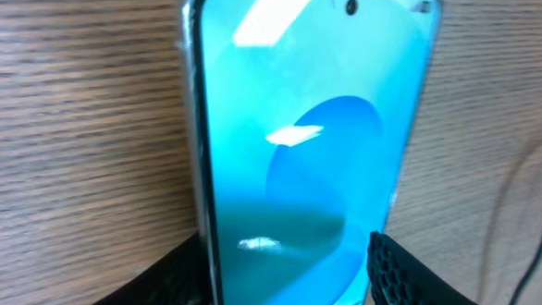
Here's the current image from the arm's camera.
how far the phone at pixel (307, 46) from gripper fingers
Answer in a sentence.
From the end effector fingertips to the phone at pixel (307, 46) it is 6 cm.
